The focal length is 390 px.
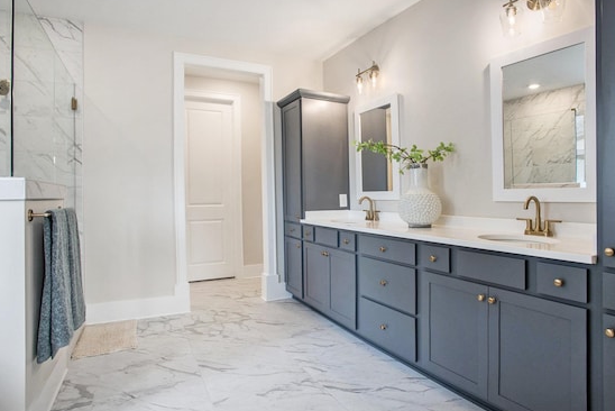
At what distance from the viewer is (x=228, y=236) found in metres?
5.23

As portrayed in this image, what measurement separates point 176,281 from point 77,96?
185cm

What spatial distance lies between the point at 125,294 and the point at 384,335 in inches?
93.7

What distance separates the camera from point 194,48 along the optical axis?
3816 mm

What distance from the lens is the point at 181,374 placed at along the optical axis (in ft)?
7.90

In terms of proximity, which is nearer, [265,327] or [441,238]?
[441,238]

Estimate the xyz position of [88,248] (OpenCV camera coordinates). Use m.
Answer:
(-1.91, 0.37, 3.48)

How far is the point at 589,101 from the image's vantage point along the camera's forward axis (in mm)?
1898

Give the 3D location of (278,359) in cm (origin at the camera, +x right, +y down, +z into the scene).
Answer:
(-19, 101, 258)

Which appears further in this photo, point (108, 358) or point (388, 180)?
point (388, 180)

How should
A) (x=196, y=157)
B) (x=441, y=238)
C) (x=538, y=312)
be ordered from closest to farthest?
(x=538, y=312), (x=441, y=238), (x=196, y=157)

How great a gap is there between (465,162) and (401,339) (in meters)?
1.24

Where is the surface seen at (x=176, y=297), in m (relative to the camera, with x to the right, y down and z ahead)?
(-1.22, 0.86, 3.72)

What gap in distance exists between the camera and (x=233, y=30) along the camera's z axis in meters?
3.61

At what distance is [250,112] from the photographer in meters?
5.25

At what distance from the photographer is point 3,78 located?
2.43 meters

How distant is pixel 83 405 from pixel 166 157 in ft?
7.26

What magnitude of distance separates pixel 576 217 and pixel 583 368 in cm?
85

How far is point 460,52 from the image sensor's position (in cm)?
262

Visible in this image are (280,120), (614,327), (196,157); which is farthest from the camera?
(196,157)

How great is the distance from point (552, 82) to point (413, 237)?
1.13m

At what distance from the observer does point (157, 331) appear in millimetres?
3222

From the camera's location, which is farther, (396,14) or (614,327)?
(396,14)
